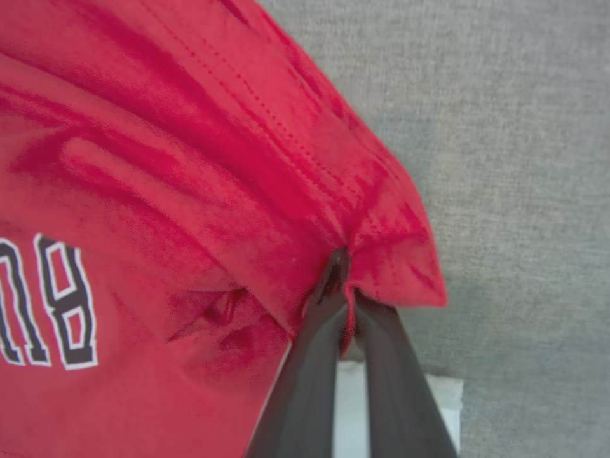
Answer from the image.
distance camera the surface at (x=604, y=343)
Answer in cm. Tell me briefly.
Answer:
In this image, the depth of the surface at (x=604, y=343) is roughly 9.3 cm.
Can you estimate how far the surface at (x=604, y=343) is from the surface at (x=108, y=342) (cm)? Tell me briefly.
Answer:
The Euclidean distance from the surface at (x=108, y=342) to the surface at (x=604, y=343) measures 18.0 cm.
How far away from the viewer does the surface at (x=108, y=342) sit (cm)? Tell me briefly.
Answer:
Along the camera's viewing axis, the surface at (x=108, y=342) is 12.5 cm out.
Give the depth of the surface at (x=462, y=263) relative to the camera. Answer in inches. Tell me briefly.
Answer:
In this image, the depth of the surface at (x=462, y=263) is roughly 3.8 in.
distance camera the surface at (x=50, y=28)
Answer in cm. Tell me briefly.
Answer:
The surface at (x=50, y=28) sits 10.0 cm from the camera.
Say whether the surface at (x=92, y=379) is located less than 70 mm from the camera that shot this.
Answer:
no
